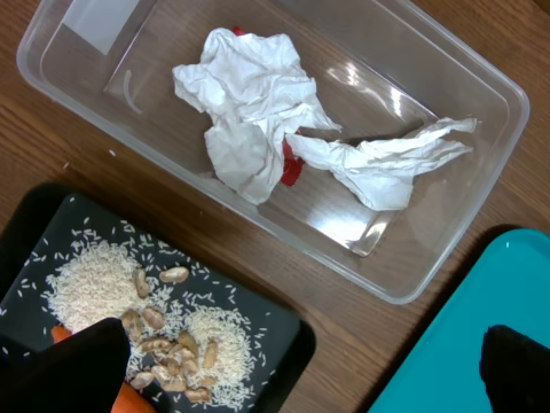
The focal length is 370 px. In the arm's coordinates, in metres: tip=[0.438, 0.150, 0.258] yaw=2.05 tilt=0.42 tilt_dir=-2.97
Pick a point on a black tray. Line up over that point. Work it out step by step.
Black tray: pixel (18, 322)
Spot straight below the gripper: (269, 231)
Error right in the picture ~ -0.222 m
Error up in the picture ~ -0.085 m
Picture right, in the arm's axes = (cos(yaw), sin(yaw)) = (cos(2.05), sin(2.05)) = (-0.461, 0.887)
Picture up, in the arm's axes = (-sin(yaw), cos(yaw)) = (-0.887, -0.461)
Move = error right * picture right + error up * picture up = -0.222 * (-0.461, 0.887) + (-0.085) * (-0.887, -0.461) = (0.178, -0.158) m
New position = tip + move = (0.438, 0.150) + (0.178, -0.158) = (0.616, -0.008) m
Distance to move = sqrt(0.178**2 + (-0.158)**2) = 0.238 m
Lined up before the move (within 0.02 m)? 0.238 >= 0.02, so no
